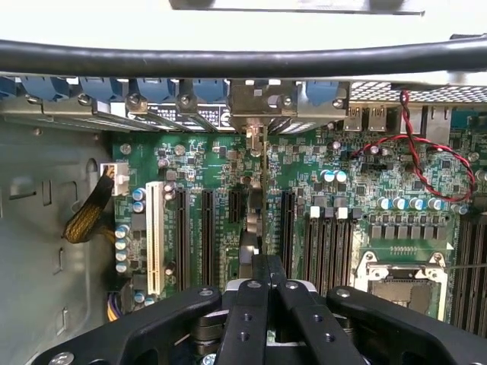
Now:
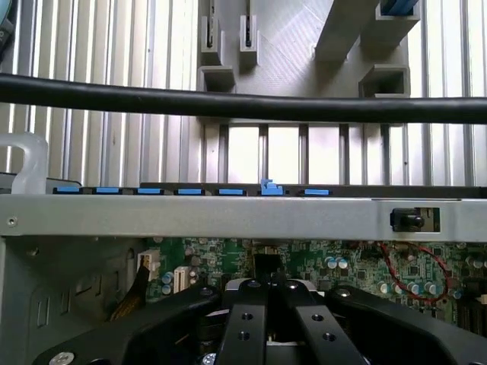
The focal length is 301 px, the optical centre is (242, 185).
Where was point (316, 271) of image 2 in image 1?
[310, 185]
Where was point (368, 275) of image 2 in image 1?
[368, 191]
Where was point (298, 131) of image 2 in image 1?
hidden
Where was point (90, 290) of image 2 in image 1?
[36, 197]
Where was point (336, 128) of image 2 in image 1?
hidden
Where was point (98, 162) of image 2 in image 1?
hidden
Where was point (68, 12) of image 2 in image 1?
out of view
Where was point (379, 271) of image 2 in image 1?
[380, 186]
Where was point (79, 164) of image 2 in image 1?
hidden
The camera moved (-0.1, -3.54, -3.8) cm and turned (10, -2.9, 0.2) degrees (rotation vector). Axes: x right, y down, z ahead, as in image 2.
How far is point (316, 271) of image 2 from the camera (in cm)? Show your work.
Match in image 1: (310, 185)
Lens distortion: small
With the camera's turn undone = (310, 185) rotated by (-10, 2.9, -0.2) degrees = (328, 238)
Shift in y = 238 - 271 = -33 px
Pixels from centre = 238 - 185 = 53 px
Depth = (focal length * move down - pixels from centre * move ahead) / shift = (301 * (-3.54) - 53 * (-3.8)) / (-33) = (-1065.54 - (-201.4)) / (-33) = -864.14 / (-33) = 26.2 cm
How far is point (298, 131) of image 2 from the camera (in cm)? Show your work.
Match in image 1: hidden, so can't triangulate
Estimated depth: about 29.5 cm
